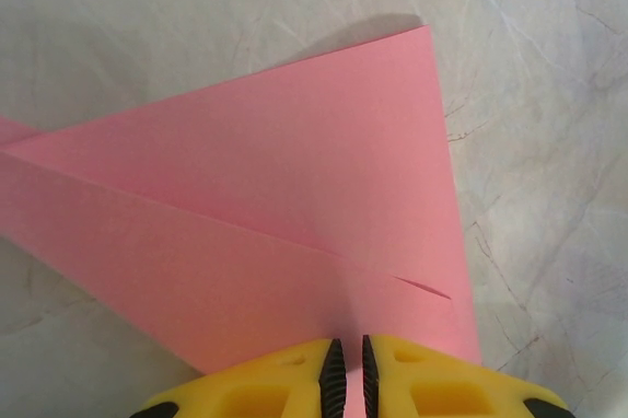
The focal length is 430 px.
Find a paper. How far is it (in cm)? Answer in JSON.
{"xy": [252, 216], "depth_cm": 7.5}
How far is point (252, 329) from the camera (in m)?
0.080
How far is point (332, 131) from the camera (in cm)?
8.1
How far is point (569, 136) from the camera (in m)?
0.129
